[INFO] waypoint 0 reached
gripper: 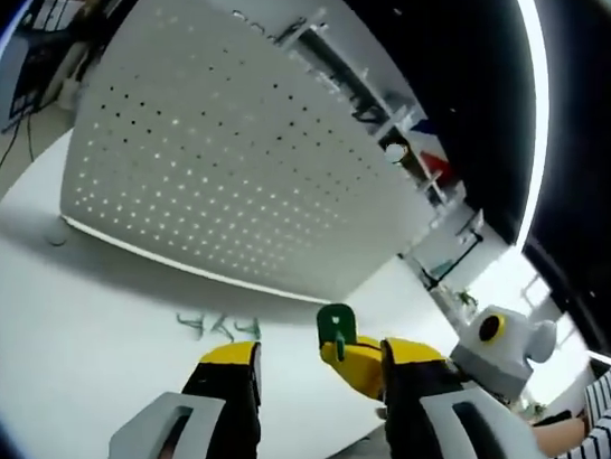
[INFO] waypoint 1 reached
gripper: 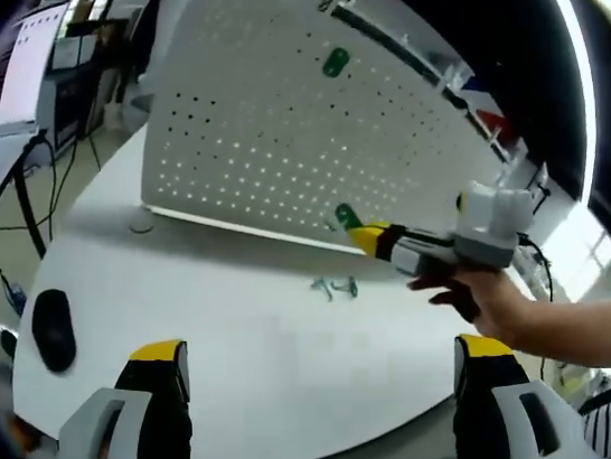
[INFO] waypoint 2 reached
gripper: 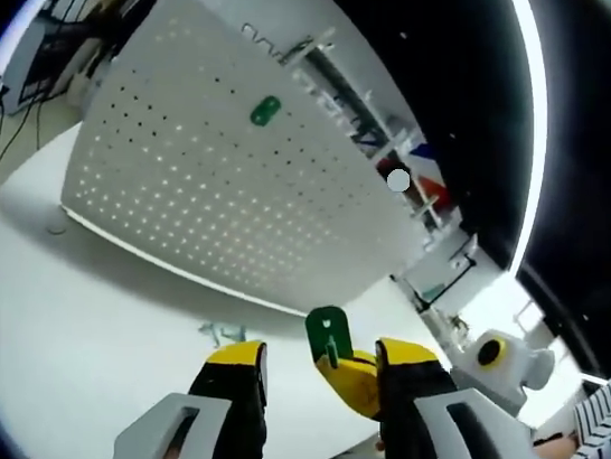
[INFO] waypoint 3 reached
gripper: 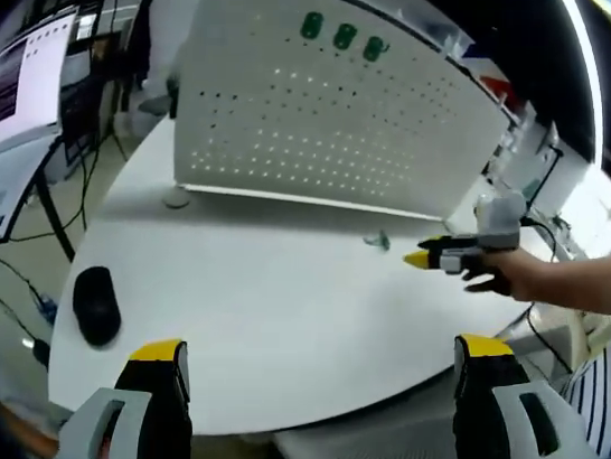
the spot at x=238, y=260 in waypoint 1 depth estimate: 37.4 centimeters
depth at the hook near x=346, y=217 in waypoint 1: 27.8 centimeters
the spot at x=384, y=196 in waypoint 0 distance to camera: 44.0 centimeters
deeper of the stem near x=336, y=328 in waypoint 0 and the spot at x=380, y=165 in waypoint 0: the spot at x=380, y=165 in waypoint 0
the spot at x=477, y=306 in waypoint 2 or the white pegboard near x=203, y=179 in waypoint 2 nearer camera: the white pegboard near x=203, y=179 in waypoint 2
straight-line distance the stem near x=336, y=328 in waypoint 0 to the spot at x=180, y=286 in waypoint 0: 32.4 centimeters
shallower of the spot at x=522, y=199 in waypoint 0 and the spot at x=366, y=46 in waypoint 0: the spot at x=366, y=46 in waypoint 0
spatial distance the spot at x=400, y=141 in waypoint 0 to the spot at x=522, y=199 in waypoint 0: 248.0 centimeters
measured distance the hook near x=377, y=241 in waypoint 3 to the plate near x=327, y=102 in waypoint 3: 27.6 centimeters
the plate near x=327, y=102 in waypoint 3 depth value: 34.2 centimeters
